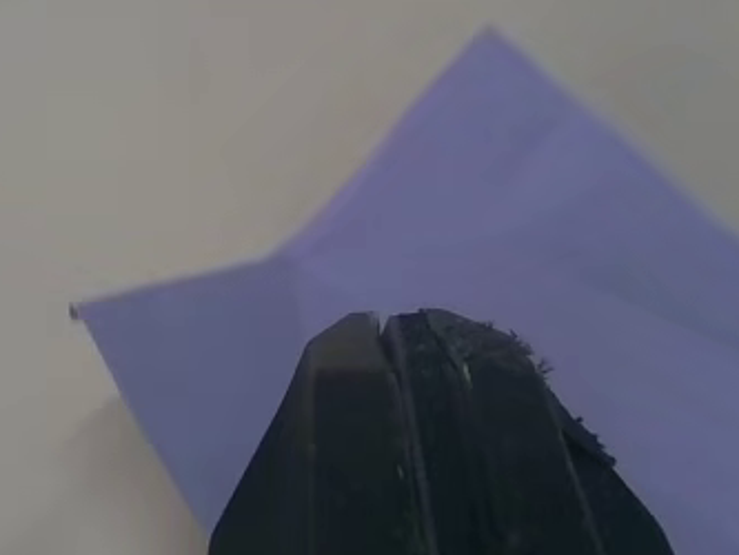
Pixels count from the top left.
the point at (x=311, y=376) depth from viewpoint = 74 mm
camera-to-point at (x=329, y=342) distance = 80 mm
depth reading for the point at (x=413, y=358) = 74 mm
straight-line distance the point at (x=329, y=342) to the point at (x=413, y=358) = 9 mm
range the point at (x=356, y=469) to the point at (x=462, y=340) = 18 mm
